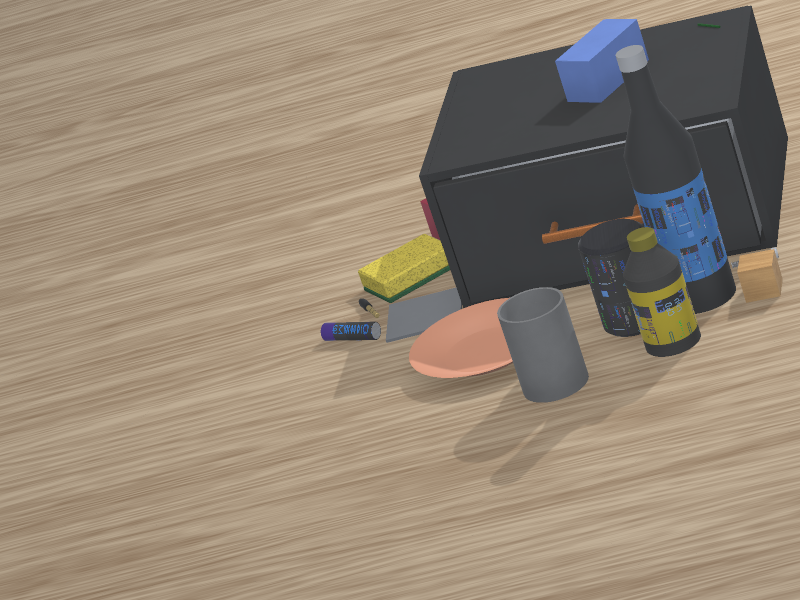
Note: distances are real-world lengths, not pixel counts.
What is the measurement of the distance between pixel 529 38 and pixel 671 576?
4.702 feet

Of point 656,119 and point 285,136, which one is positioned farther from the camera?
point 285,136

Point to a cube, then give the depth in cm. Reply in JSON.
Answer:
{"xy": [760, 275], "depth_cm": 328.8}

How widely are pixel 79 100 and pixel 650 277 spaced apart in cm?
149.7

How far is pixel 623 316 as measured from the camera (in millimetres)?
3305

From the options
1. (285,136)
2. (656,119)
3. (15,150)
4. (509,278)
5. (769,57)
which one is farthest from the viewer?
(15,150)

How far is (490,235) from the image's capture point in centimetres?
343.7

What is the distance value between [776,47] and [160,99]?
0.966 meters

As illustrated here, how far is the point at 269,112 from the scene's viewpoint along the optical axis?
422.0 centimetres

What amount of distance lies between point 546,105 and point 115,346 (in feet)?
2.026

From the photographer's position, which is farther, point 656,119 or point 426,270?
point 426,270

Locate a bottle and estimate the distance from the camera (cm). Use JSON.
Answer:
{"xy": [673, 187], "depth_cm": 325.2}

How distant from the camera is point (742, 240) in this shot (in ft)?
11.125

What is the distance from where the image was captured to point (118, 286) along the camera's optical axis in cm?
385.7

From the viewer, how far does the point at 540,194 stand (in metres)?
3.402

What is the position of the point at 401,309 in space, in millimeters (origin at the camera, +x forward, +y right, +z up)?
(3543, 2, -11)

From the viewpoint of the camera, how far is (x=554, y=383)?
10.615ft

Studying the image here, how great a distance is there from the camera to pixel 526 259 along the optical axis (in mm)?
3445

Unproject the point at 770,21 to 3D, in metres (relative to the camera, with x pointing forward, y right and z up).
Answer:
(3.964, 0.479, 0.360)
